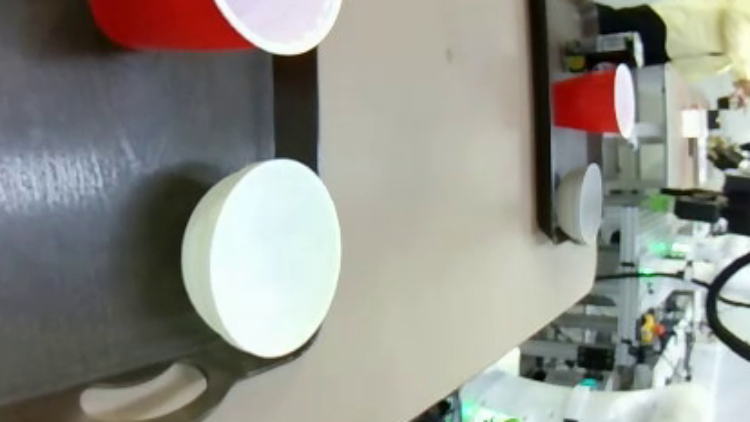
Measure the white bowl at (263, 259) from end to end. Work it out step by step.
True span ≈ 11.2 cm
Endpoints: (261, 162), (261, 357)
Apparent span = 357 - 162 = 195 px
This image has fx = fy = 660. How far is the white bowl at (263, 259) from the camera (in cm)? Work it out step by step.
Distance = focal length * true span / apparent span = 660 * 11.2 / 195 = 37.9 cm
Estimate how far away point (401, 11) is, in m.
0.60
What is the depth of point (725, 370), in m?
2.47
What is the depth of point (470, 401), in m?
1.08
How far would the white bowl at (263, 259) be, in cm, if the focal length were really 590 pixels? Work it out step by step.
Distance = focal length * true span / apparent span = 590 * 11.2 / 195 = 33.9 cm
